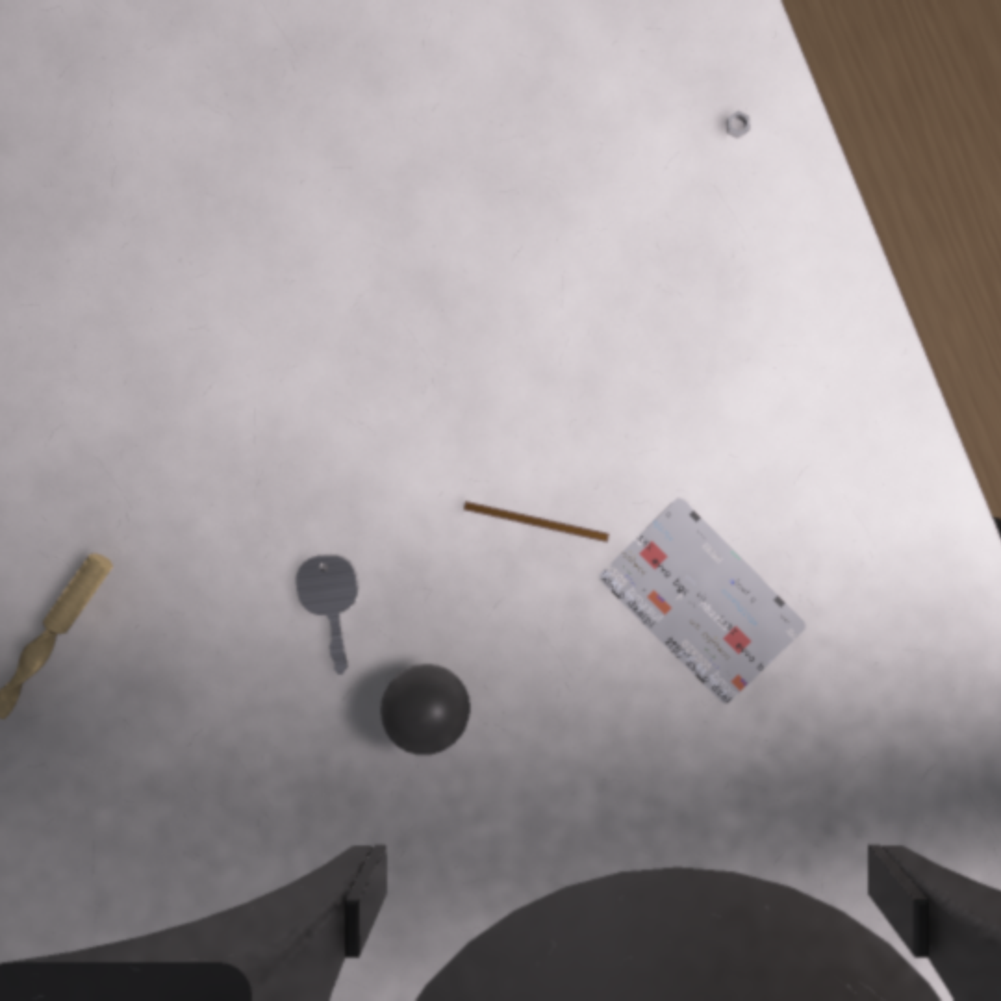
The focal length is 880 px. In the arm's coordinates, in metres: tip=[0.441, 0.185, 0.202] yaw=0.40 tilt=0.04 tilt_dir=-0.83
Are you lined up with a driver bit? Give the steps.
Driver bit: at (536, 521)
Where the gripper would land: (579, 600)
Offset right in the image ≈ -0.020 m
Offset up in the image ≈ 0.038 m
Image right, in the arm's axes = (cos(yaw), sin(yaw)) = (cos(0.40), sin(0.40)) = (0.921, 0.389)
Image up, in the arm's axes = (-sin(yaw), cos(yaw)) = (-0.389, 0.921)
Move = offset right * image right + offset up * image up = -0.020 * (0.921, 0.389) + 0.038 * (-0.389, 0.921) = (-0.033, 0.027) m
Goal = tip + move = (0.441, 0.185) + (-0.033, 0.027) = (0.408, 0.212) m
Distance to move = sqrt((-0.033)^2 + 0.027^2) = 0.043 m
Lined up (within 0.02 m)? 0.043 >= 0.02, so no
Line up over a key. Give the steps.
Key: at (329, 597)
Where the gripper would land: (579, 600)
Offset right in the image ≈ -0.115 m
Offset up in the image ≈ 0.003 m
Image right, in the arm's axes = (cos(yaw), sin(yaw)) = (cos(0.40), sin(0.40)) = (0.921, 0.389)
Image up, in the arm's axes = (-sin(yaw), cos(yaw)) = (-0.389, 0.921)
Move = offset right * image right + offset up * image up = -0.115 * (0.921, 0.389) + 0.003 * (-0.389, 0.921) = (-0.107, -0.042) m
Goal = tip + move = (0.441, 0.185) + (-0.107, -0.042) = (0.334, 0.143) m
Distance to move = sqrt((-0.107)^2 + (-0.042)^2) = 0.115 m
Lined up already (within 0.02 m)? 0.115 >= 0.02, so no
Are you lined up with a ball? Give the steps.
Ball: at (425, 709)
Where the gripper would land: (579, 600)
Offset right in the image ≈ -0.067 m
Offset up in the image ≈ -0.039 m
Image right, in the arm's axes = (cos(yaw), sin(yaw)) = (cos(0.40), sin(0.40)) = (0.921, 0.389)
Image up, in the arm's axes = (-sin(yaw), cos(yaw)) = (-0.389, 0.921)
Move = offset right * image right + offset up * image up = -0.067 * (0.921, 0.389) + (-0.039) * (-0.389, 0.921) = (-0.047, -0.062) m
Goal = tip + move = (0.441, 0.185) + (-0.047, -0.062) = (0.394, 0.123) m
Distance to move = sqrt((-0.047)^2 + (-0.062)^2) = 0.078 m
Lined up (within 0.02 m)? 0.078 >= 0.02, so no
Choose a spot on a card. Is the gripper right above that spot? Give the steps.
Card: at (703, 601)
Where the gripper would land: (579, 600)
Offset right in the image ≈ 0.057 m
Offset up in the image ≈ 0.000 m
Image right, in the arm's axes = (cos(yaw), sin(yaw)) = (cos(0.40), sin(0.40)) = (0.921, 0.389)
Image up, in the arm's axes = (-sin(yaw), cos(yaw)) = (-0.389, 0.921)
Move = offset right * image right + offset up * image up = 0.057 * (0.921, 0.389) + 0.000 * (-0.389, 0.921) = (0.052, 0.022) m
Goal = tip + move = (0.441, 0.185) + (0.052, 0.022) = (0.493, 0.207) m
Distance to move = sqrt(0.052^2 + 0.022^2) = 0.056 m
Lined up (within 0.02 m)? 0.056 >= 0.02, so no
